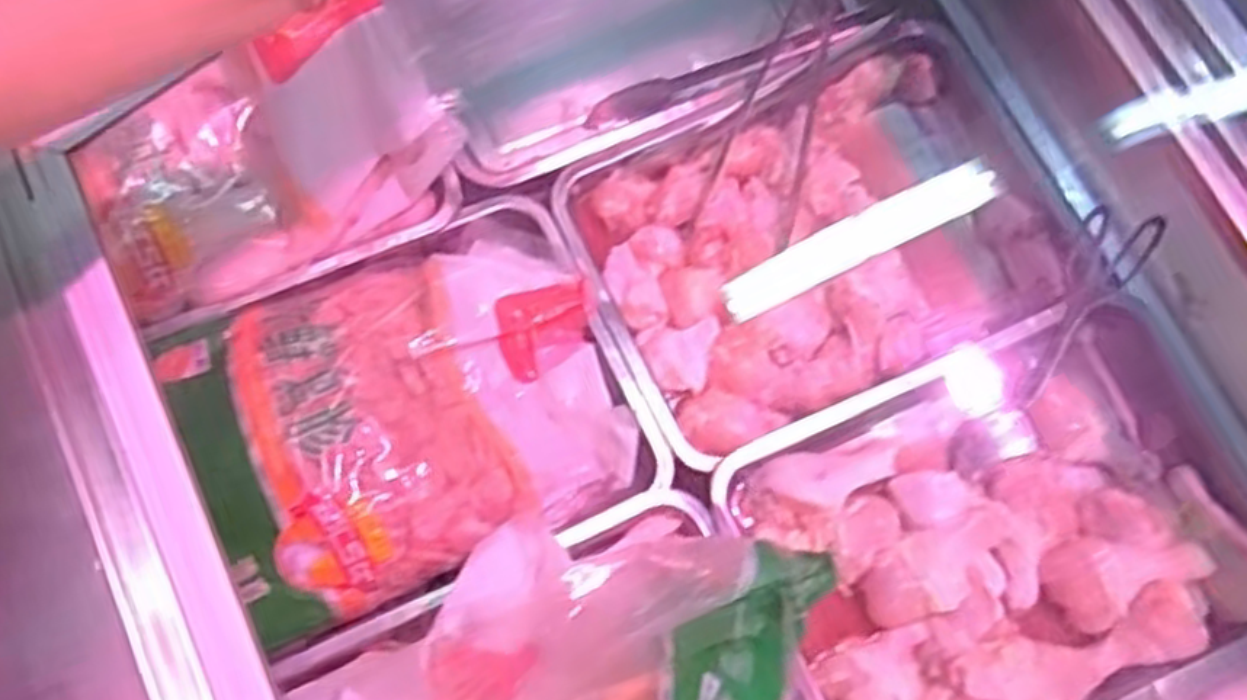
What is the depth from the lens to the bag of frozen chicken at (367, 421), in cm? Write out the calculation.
Edge pixels: (206, 508), (599, 356)
Real size parallel to the image plane ≈ 32.2 cm
Size in the image = √((599 − 206)² + (508 − 356)²) = 421 px
Focal length ≈ 1010 px
Depth = focal length × real size ÷ size in the image = 1010 × 32.2 ÷ 421 = 77.2 cm
